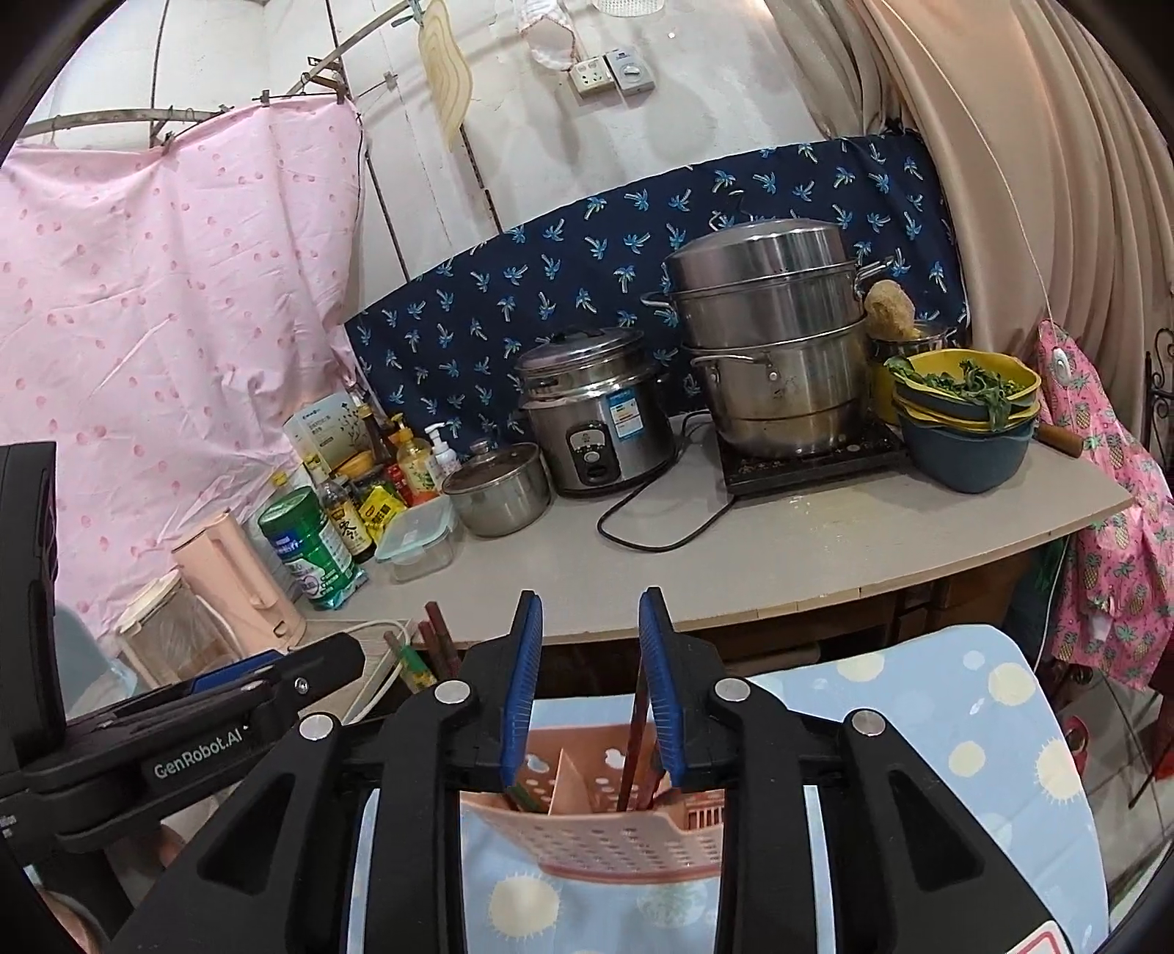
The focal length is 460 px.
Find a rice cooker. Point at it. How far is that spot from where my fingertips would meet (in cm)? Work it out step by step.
Where the fingertips would meet: pixel (594, 618), depth: about 12.9 cm
Rice cooker: pixel (601, 428), depth: about 72.3 cm
Forward = object depth - fingertip depth = 72.3 - 12.9 = 59.4 cm
Right of the fingertips: about 1.7 cm
Down from the fingertips: about -13.9 cm
Distance = sqrt(forward^2 + right^2 + down^2) = sqrt(59.4^2 + 1.7^2 + (-13.9)^2) = 61.0 cm
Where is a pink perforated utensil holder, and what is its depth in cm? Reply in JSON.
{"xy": [670, 842], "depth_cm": 21.1}
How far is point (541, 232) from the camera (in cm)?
83.7
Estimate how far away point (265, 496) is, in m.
0.78
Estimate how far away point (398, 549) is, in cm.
71.5
